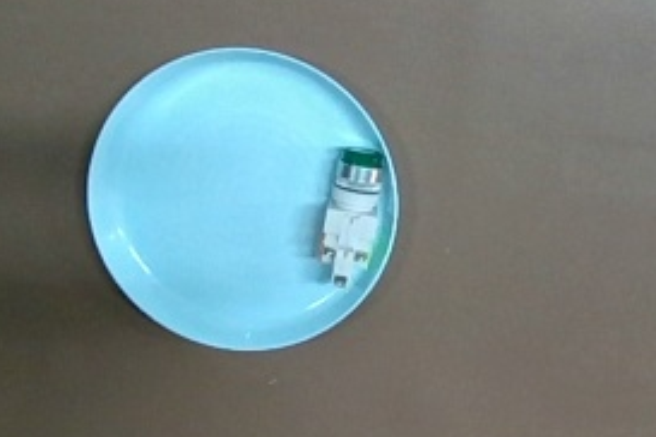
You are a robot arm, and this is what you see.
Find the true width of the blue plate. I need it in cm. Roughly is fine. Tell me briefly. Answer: Roughly 18 cm.
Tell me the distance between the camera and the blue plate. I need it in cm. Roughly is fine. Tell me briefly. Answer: 56 cm from the camera.
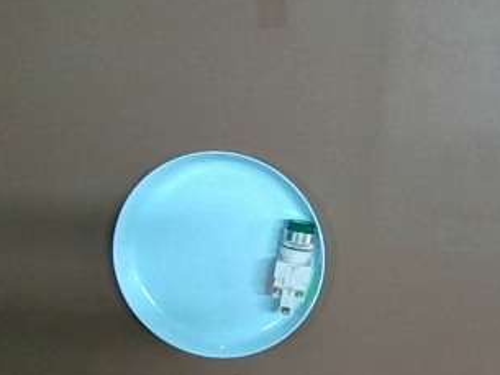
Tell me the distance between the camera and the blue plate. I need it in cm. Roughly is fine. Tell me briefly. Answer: 56 cm from the camera.
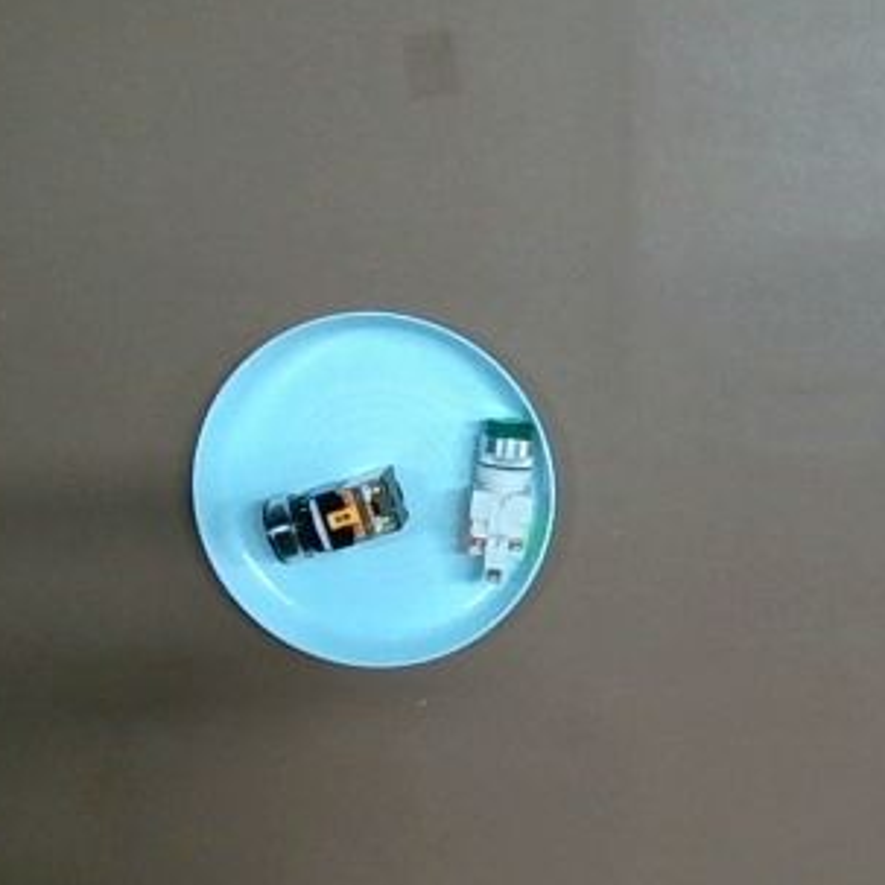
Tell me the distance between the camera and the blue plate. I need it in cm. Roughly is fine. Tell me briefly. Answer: 58 cm from the camera.
